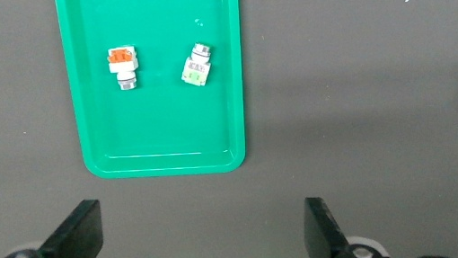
Suppose you drive the end effector forward by 20 centimetres. Would you still come up short of the green tray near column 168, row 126? Answer in JSON.
Answer: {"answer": true}
To get my fingers lined up with the green tray, which way and how far do I move sideways? Give it in cm. Answer in JSON. Positive means left.
Answer: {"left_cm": 9}
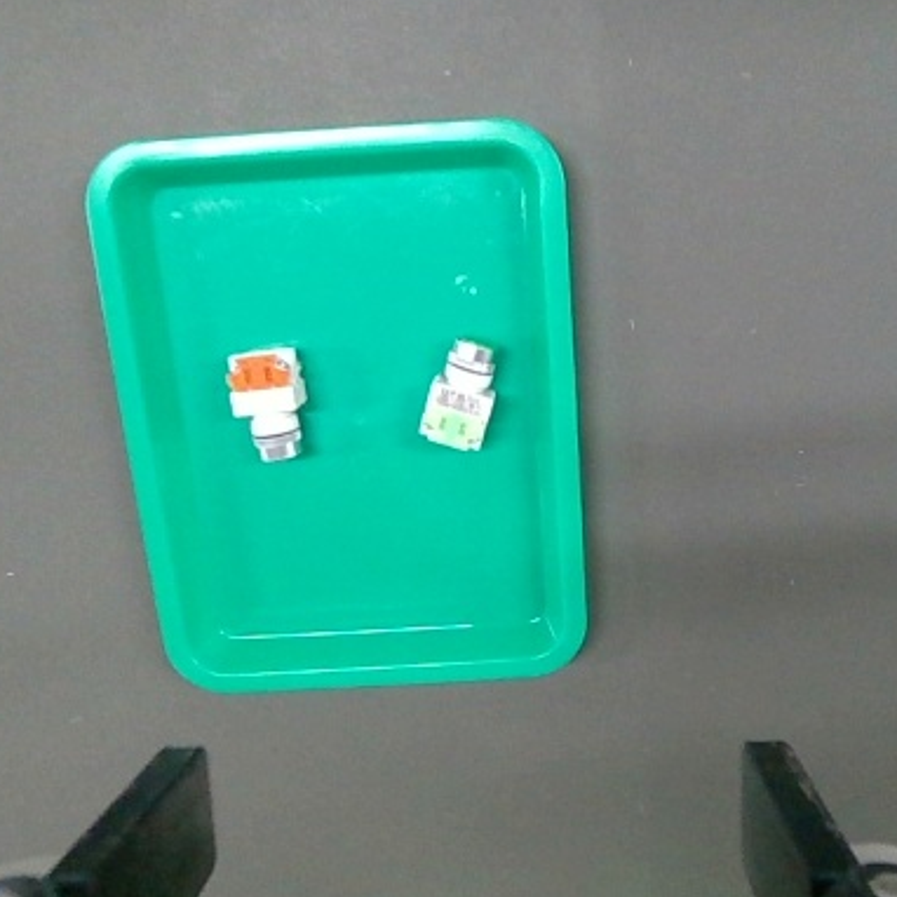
Suppose you drive the end effector forward by 20 centimetres. Would you still come up short of the green tray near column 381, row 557? Answer in JSON.
Answer: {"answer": true}
To get my fingers lined up with the green tray, which way and how far do I move sideways? Give it in cm. Answer in JSON. Use signs: + is left.
Answer: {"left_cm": 9}
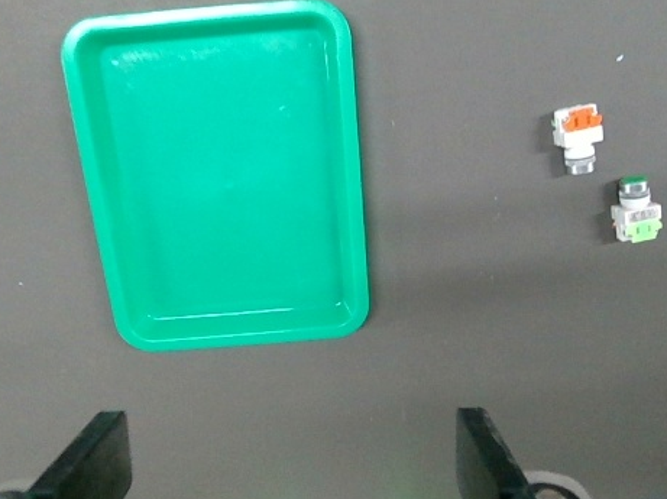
Suppose you drive the end effector forward by 70 centimetres. Would you still come up short of the green tray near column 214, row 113? Answer in JSON.
Answer: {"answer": false}
To get my fingers lined up with the green tray, which way and how far do I move sideways? Give it in cm. Answer in JSON. Count left as positive.
Answer: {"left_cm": 10}
